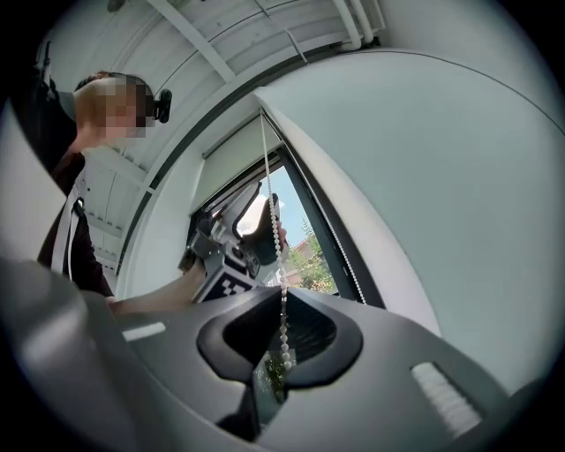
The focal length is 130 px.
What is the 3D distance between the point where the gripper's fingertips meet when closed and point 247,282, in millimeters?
55

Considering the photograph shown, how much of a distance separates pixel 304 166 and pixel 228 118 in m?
1.066

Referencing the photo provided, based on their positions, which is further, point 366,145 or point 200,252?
point 200,252

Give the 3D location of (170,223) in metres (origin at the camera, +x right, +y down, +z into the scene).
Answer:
(-0.655, -0.010, 0.609)

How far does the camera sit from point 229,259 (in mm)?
141

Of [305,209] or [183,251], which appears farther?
[183,251]

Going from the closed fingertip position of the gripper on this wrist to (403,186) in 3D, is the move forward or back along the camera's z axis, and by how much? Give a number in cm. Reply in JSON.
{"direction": "back", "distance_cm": 2.1}

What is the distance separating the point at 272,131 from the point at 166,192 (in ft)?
2.453

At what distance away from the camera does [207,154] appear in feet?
3.577

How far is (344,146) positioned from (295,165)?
16.75 inches

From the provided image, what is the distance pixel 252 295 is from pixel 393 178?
0.142m

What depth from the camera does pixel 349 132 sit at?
0.437ft

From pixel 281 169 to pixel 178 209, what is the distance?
0.682 meters

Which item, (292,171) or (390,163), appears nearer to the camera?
(390,163)

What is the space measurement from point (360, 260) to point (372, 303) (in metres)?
0.097

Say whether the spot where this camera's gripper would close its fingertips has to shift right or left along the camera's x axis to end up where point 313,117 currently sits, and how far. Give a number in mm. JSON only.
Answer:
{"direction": "right", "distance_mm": 50}

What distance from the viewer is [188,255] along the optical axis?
179 millimetres

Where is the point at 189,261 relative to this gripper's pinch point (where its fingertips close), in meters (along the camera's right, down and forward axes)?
(-0.151, 0.005, 0.077)

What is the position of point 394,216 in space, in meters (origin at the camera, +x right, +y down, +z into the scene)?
(0.080, -0.007, 0.084)

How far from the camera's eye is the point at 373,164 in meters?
0.105

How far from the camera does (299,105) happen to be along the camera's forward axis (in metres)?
0.231

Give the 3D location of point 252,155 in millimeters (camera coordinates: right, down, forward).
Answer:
(-196, -386, 675)

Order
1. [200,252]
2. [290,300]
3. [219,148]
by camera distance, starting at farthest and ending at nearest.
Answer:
1. [219,148]
2. [200,252]
3. [290,300]

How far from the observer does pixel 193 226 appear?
2.392ft

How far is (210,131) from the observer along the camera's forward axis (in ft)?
3.233

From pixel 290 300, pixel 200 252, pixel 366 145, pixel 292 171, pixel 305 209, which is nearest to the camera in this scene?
pixel 290 300

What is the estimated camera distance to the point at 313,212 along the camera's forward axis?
1.340ft
